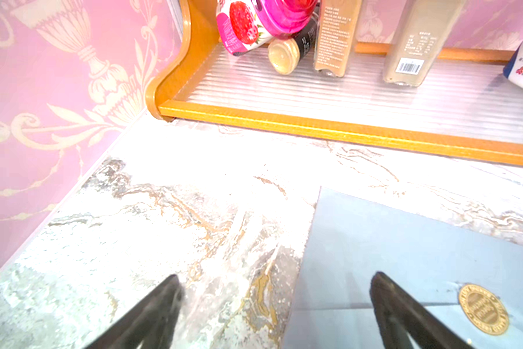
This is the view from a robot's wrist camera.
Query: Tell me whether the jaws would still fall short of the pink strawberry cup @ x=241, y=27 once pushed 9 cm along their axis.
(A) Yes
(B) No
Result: (A) Yes
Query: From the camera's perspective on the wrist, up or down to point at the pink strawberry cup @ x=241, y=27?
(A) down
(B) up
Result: (B) up
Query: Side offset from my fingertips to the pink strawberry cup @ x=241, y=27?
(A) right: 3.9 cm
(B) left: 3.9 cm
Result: (B) left: 3.9 cm
